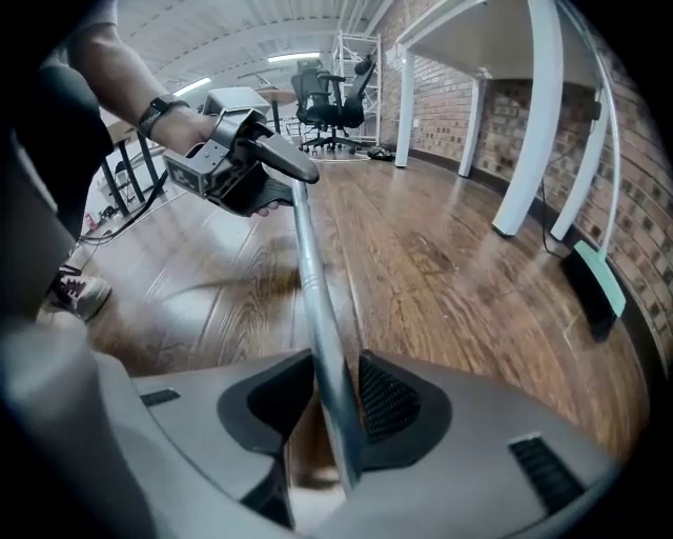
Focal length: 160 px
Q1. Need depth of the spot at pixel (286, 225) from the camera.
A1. 0.289m

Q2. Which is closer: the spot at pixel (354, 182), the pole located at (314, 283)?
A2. the pole located at (314, 283)

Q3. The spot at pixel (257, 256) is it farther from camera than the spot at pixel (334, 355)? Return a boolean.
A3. true

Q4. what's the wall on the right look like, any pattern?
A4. It has a brick pattern in mixed brown and tan tones with pale joints.

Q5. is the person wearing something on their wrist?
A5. Yes, a dark watch or band.

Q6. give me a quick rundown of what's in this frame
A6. A gripper at the bottom of the view has a metal pole between its dark pads, and a person's hand with a metal device on it is at the pole farther up. Behind them is a room with a shiny wood floor, white-legged tables and black office chairs. A broom leans near the wall on the right.

